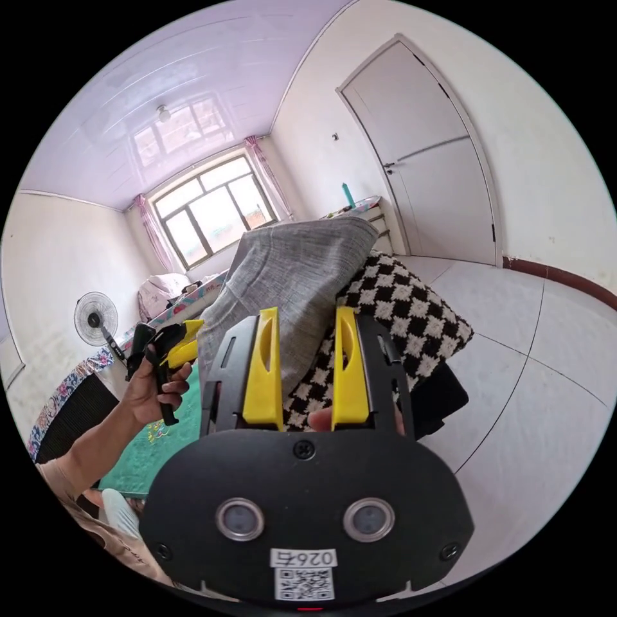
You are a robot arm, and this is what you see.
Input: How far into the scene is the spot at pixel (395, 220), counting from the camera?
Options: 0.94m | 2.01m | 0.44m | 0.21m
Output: 2.01m
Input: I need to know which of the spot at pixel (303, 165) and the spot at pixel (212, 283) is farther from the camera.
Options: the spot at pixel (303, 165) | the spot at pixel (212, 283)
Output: the spot at pixel (303, 165)
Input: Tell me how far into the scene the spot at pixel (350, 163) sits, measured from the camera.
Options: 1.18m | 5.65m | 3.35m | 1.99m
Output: 1.99m
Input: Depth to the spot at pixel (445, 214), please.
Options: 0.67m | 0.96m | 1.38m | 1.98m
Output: 1.38m
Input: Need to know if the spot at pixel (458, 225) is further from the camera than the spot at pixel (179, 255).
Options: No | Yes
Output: No
